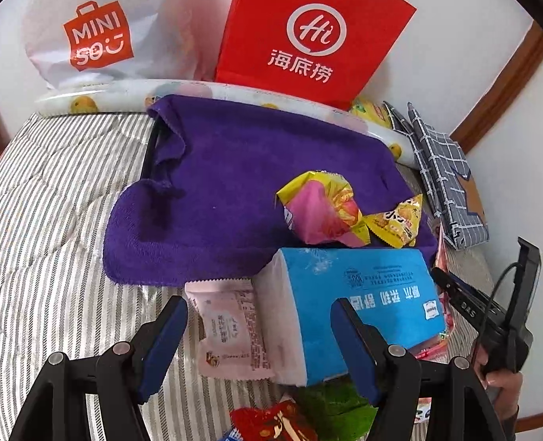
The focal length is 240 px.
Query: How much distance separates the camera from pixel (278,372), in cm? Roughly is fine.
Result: Pixel (278,372) has a depth from the camera of 14 cm.
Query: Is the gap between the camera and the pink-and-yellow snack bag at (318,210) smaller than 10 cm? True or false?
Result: false
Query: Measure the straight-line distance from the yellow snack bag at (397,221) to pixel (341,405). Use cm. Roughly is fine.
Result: Measured point to point, the yellow snack bag at (397,221) and pixel (341,405) are 19 cm apart.
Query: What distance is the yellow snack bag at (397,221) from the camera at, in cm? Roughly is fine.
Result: The image puts the yellow snack bag at (397,221) at a depth of 24 cm.
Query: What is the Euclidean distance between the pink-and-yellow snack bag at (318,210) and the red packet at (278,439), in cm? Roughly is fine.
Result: The direct distance between the pink-and-yellow snack bag at (318,210) and the red packet at (278,439) works out to 16 cm.
